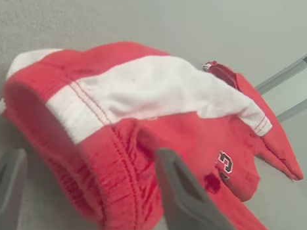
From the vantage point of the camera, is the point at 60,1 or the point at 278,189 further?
the point at 278,189

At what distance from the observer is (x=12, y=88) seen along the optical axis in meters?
0.127

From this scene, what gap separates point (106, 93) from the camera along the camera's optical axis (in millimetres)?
136

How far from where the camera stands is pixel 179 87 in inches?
6.48

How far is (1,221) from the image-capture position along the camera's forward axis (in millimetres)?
73

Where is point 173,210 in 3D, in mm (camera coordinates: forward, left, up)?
(85, -5, -25)

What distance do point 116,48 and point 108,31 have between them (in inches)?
7.64

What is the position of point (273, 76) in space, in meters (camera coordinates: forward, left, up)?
(1.308, -0.445, 0.142)

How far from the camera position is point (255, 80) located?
1297mm

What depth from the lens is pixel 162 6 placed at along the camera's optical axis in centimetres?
88.1

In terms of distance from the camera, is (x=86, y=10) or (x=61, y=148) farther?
(x=86, y=10)

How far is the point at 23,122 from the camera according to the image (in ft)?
0.440

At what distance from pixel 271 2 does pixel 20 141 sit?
3.223ft

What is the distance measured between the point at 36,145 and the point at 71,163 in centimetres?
1.9

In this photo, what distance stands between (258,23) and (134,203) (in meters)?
1.015

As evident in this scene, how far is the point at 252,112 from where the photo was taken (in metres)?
0.337

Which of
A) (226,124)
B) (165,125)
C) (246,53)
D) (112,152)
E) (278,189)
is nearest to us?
(112,152)

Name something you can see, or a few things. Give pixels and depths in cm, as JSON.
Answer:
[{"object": "garment", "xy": [150, 88], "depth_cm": 15.1}]
